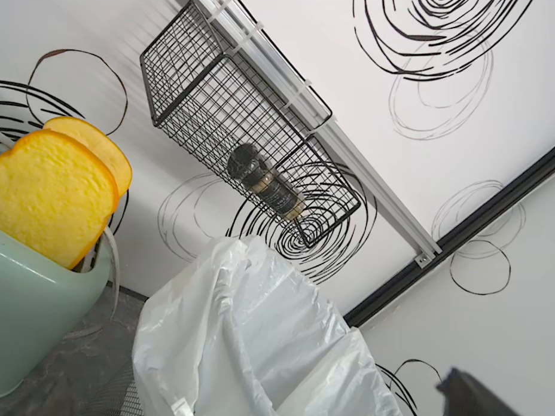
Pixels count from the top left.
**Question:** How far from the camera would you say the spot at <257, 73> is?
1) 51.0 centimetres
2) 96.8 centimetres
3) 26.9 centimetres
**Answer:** 1

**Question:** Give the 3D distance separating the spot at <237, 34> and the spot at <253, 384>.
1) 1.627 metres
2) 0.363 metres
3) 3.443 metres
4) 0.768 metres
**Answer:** 2

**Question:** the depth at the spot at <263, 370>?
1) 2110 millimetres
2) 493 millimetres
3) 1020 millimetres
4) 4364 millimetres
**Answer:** 2

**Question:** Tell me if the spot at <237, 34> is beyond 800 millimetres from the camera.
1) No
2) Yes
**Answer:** 1

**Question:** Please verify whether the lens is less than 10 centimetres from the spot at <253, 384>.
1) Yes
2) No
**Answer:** 2

